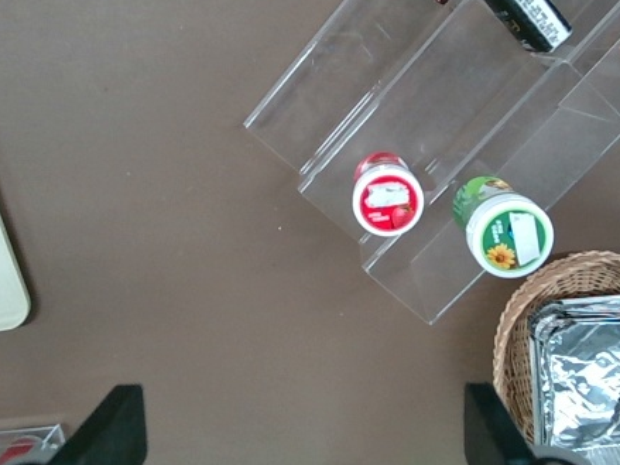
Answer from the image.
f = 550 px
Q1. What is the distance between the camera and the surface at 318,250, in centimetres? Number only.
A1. 62

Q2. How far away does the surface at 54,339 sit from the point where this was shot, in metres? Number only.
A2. 0.68

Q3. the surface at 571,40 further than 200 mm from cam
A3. yes

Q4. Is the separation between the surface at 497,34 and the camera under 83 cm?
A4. yes

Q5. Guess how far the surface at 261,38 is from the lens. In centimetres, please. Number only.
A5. 55

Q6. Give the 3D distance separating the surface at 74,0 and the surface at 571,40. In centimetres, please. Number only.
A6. 48

